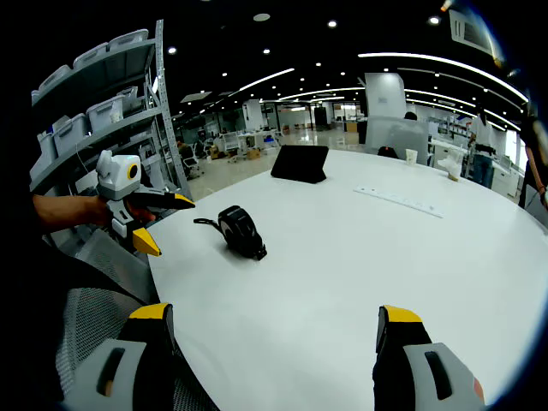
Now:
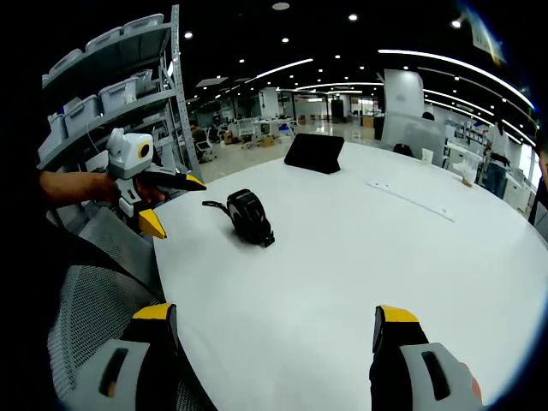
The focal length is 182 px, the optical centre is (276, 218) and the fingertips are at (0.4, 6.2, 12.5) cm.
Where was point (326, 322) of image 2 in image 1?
[323, 327]
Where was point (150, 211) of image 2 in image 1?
[143, 229]
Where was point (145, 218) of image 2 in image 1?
[139, 237]
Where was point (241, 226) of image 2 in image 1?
[234, 241]
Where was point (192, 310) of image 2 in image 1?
[191, 323]
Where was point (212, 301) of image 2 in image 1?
[211, 314]
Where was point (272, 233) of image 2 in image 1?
[264, 247]
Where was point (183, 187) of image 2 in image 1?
[173, 207]
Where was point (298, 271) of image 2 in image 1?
[292, 281]
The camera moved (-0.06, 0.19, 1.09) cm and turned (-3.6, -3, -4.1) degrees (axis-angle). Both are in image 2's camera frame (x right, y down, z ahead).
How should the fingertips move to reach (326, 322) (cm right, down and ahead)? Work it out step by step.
Same point in image 1: (323, 327)
Lens distortion: too large to triangulate
Estimated depth ~ 19.1 cm
Right of the camera ~ 6.2 cm
Down from the camera ~ 12.8 cm
Offset = (right, down, depth) - fingertips = (6.2, 12.8, 19.1) - (0.4, 6.2, 12.5) = (5.8, 6.6, 6.6) cm
Between the fingers? no
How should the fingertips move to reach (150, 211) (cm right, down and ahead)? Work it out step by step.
Same point in image 1: (143, 229)
Lens distortion: too large to triangulate
Estimated depth ~ 21.0 cm
Right of the camera ~ -17.6 cm
Down from the camera ~ -1.0 cm
Offset = (right, down, depth) - fingertips = (-17.6, -1.0, 21.0) - (0.4, 6.2, 12.5) = (-18.0, -7.2, 8.5) cm
Between the fingers? no
